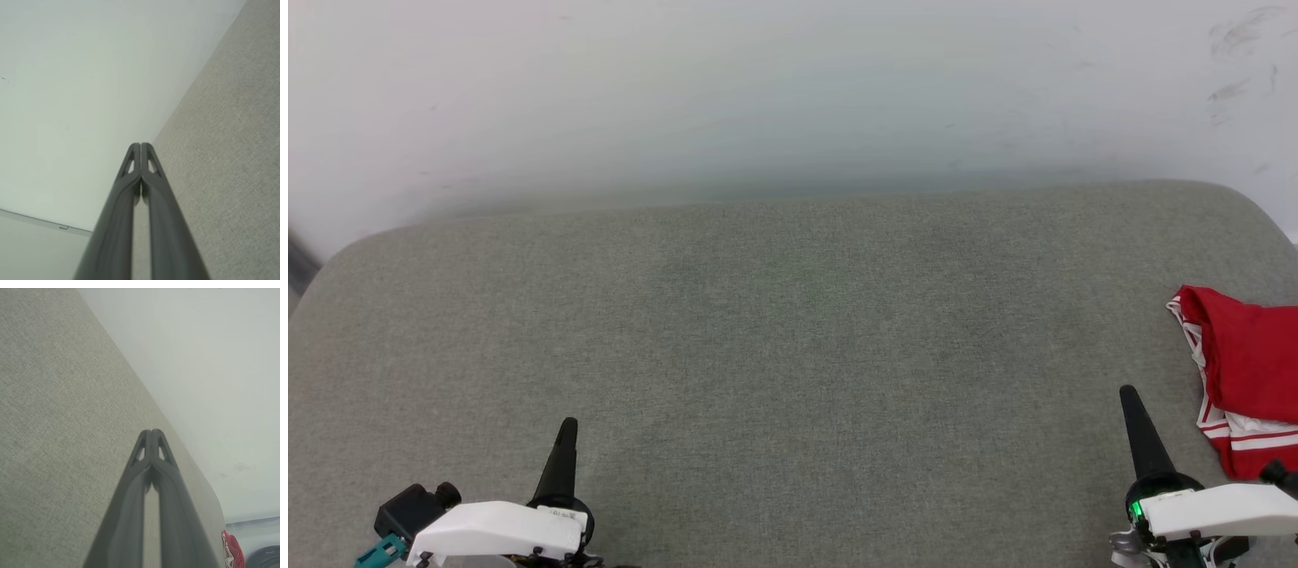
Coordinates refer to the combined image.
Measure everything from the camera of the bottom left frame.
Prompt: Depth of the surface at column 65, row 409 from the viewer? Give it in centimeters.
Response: 21.2

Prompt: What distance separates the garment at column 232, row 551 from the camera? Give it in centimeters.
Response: 53.1

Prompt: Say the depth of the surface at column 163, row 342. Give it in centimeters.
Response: 57.2

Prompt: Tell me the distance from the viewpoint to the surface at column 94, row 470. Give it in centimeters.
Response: 21.9

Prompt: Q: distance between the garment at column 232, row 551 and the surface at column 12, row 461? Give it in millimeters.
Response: 621

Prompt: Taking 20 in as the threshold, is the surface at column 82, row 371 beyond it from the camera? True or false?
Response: false

